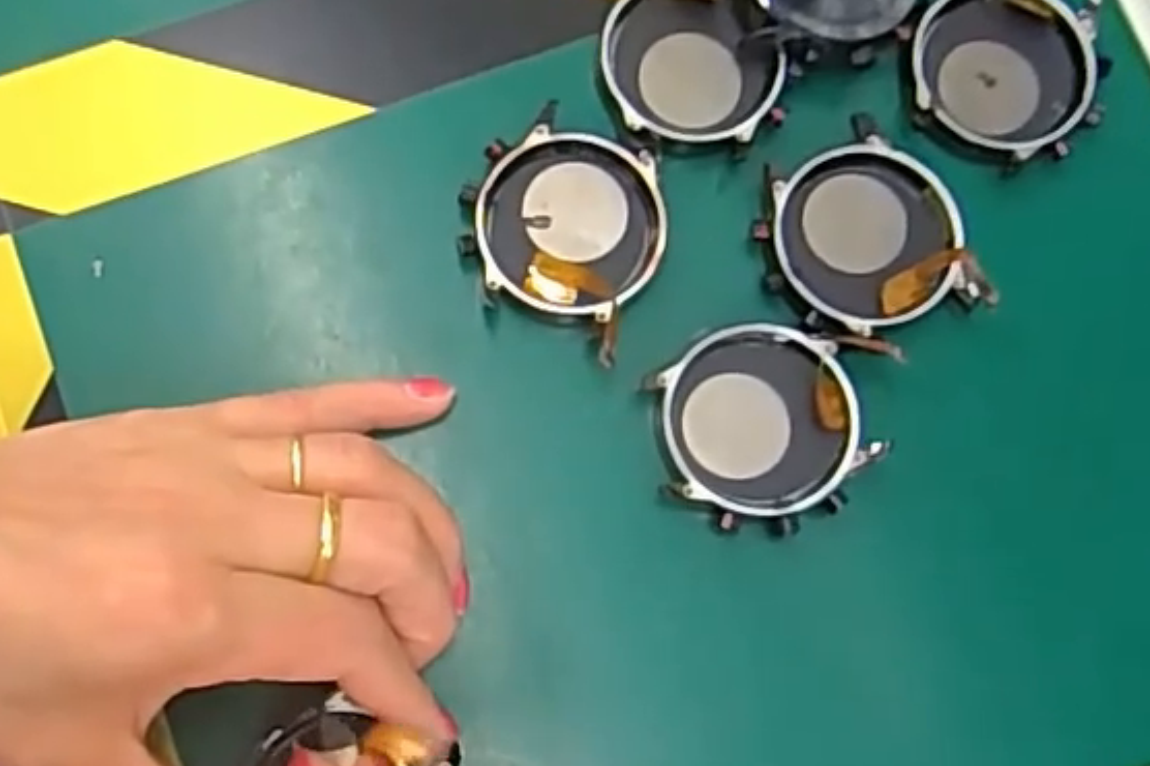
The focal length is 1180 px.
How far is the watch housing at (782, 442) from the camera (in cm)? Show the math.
Edge pixels: (658, 442), (886, 442)
Actual span ≈ 5.2 cm
Span in the image = 886 - 658 = 228 px
Distance = focal length * actual span / span in the image = 1180 * 5.2 / 228 = 26.9 cm
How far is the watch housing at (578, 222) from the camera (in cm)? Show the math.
Edge pixels: (611, 139), (523, 314)
Actual span ≈ 4.6 cm
Span in the image = sqrt((611 - 523)^2 + (314 - 139)^2) = 196 px
Distance = focal length * actual span / span in the image = 1180 * 4.6 / 196 = 27.7 cm
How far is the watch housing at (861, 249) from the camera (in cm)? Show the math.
Edge pixels: (810, 157), (890, 344)
Actual span ≈ 4.8 cm
Span in the image = sqrt((890 - 810)^2 + (344 - 157)^2) = 203 px
Distance = focal length * actual span / span in the image = 1180 * 4.8 / 203 = 27.9 cm
